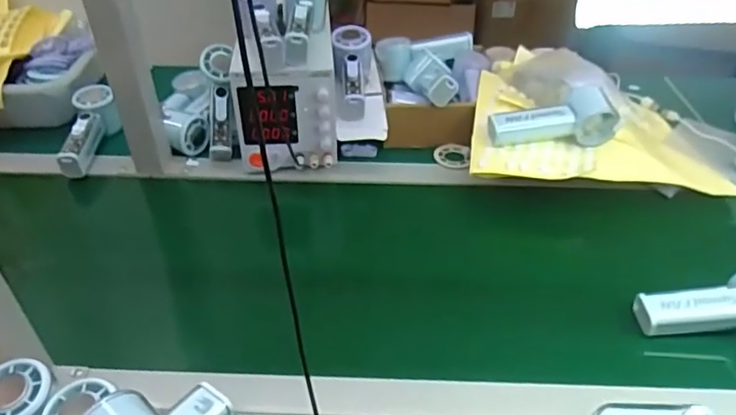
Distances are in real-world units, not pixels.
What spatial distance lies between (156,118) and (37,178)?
289 mm

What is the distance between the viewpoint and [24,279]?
902 mm

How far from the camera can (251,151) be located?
2.450ft

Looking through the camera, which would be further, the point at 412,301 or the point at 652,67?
the point at 652,67

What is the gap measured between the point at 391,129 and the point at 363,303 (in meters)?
0.27

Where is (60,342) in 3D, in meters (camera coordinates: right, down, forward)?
(-0.526, 0.231, 0.961)

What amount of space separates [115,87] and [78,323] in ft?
1.58

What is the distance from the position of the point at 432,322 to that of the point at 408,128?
0.31 m

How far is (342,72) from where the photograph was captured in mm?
785

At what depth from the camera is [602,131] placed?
0.71 meters

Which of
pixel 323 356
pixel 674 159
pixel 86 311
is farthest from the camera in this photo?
pixel 86 311

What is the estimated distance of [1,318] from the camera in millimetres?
451

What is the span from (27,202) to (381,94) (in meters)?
0.58

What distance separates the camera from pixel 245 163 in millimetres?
752

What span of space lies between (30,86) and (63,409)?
584mm

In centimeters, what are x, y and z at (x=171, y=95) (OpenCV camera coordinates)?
(-29.5, -16.7, 84.2)

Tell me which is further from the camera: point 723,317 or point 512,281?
point 512,281

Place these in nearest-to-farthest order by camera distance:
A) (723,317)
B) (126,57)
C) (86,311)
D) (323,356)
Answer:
1. (723,317)
2. (126,57)
3. (323,356)
4. (86,311)

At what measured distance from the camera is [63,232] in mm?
930

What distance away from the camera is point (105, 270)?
3.222ft

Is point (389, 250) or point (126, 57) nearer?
point (126, 57)

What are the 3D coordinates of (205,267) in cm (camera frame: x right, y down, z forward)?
(-25.7, 9.5, 89.2)

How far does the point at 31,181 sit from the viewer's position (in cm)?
88.4
